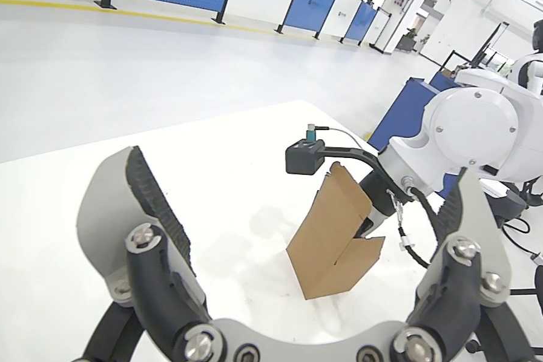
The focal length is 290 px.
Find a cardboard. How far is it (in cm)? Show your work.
Pixel: (329, 259)
Edge pixels: (304, 221), (377, 260)
Size in pixels = sqrt((377 - 304)^2 + (260 - 221)^2) = 83 px
True size ≈ 10.6 cm
Depth = focal length * true size / size in pixels = 290 * 10.6 / 83 = 37.0 cm
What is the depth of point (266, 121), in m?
0.71
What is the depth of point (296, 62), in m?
3.75
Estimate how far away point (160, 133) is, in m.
0.51
